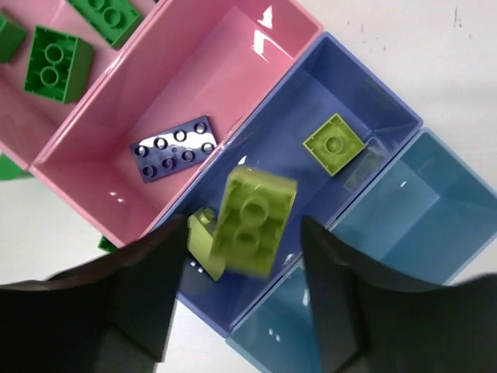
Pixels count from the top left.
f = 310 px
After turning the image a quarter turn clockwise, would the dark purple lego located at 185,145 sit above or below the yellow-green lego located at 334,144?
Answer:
above
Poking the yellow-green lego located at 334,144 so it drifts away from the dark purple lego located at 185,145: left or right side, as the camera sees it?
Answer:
left
